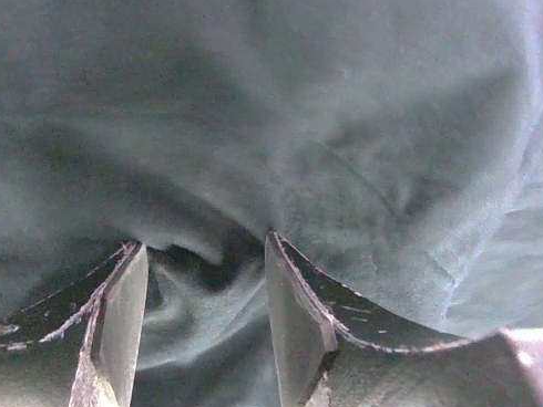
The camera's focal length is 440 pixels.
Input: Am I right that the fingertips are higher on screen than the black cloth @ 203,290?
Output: yes
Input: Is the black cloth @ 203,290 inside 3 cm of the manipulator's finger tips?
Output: yes
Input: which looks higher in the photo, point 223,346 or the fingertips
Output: the fingertips
